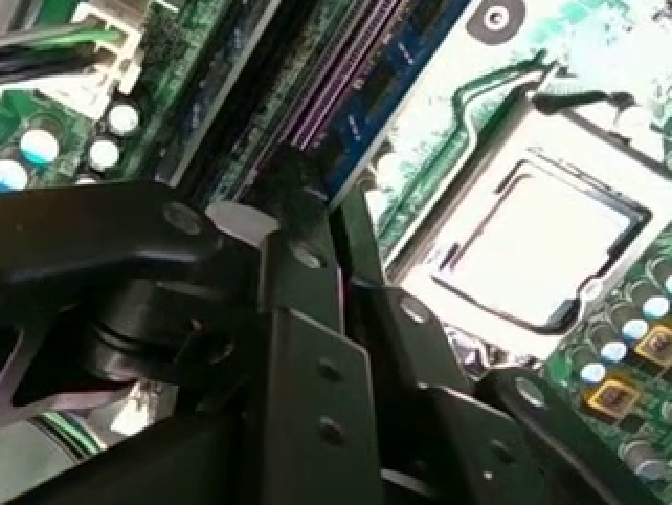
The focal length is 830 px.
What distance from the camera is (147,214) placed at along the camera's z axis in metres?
0.111

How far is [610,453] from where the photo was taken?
11.9 centimetres

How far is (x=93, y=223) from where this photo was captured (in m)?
0.101

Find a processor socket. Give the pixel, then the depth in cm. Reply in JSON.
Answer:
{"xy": [530, 237], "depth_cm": 19.0}

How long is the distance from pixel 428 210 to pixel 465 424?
0.091 m

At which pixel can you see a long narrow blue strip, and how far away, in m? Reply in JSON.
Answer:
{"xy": [415, 49], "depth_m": 0.159}

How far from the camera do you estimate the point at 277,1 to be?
0.139 m

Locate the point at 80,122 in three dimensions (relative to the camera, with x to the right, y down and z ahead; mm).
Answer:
(-53, -27, 166)

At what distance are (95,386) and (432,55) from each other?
0.087 m

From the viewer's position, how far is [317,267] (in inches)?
5.09

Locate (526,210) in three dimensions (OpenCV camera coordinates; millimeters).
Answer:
(41, -9, 187)

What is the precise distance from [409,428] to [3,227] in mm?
55

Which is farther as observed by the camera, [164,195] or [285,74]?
[285,74]

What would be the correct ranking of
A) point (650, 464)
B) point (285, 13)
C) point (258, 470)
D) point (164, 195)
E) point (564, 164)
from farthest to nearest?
point (650, 464)
point (564, 164)
point (285, 13)
point (164, 195)
point (258, 470)

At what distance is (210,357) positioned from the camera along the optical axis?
0.346ft

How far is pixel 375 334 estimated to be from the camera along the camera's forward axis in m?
0.127

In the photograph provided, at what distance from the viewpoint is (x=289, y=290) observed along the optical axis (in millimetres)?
119

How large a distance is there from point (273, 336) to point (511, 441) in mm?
32

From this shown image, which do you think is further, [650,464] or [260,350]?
[650,464]
